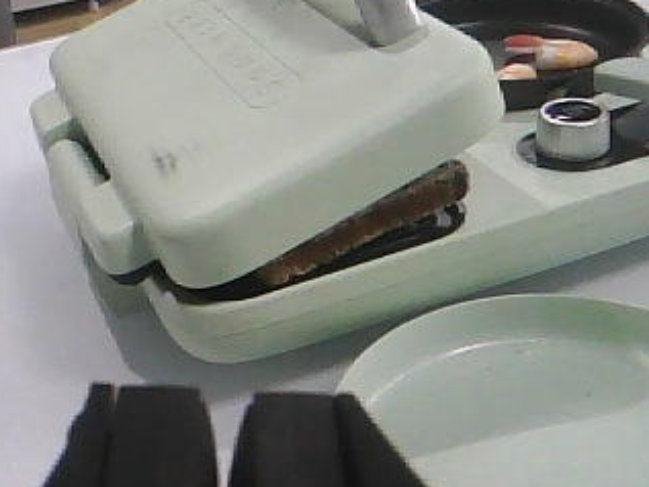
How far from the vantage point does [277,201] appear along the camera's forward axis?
40.4 cm

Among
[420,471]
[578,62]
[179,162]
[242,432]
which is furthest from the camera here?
[578,62]

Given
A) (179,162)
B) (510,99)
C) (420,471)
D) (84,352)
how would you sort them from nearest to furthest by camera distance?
(420,471), (179,162), (84,352), (510,99)

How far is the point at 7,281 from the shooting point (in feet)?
1.807

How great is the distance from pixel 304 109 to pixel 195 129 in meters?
0.052

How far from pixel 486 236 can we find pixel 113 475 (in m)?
0.374

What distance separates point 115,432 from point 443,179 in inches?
14.08

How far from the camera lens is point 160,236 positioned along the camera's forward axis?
1.324 ft

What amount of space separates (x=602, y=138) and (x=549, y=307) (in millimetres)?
90

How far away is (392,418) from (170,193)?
0.133m

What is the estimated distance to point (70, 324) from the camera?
20.16 inches

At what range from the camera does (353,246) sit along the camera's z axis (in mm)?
439

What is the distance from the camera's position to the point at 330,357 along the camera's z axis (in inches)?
18.43

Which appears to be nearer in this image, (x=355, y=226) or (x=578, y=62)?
(x=355, y=226)

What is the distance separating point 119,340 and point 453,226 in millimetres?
174

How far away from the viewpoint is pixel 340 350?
0.469m

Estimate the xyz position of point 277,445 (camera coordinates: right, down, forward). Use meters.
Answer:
(-0.005, 0.020, 0.103)

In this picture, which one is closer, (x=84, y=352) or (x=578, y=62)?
(x=84, y=352)

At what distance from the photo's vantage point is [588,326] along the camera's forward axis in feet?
1.516

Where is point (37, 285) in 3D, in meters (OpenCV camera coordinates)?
(-0.159, 0.023, 0.546)

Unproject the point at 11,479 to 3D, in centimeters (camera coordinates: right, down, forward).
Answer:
(-13.3, 10.0, 41.9)

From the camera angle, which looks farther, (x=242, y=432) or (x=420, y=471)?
(x=420, y=471)

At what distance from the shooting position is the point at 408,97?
0.414 m
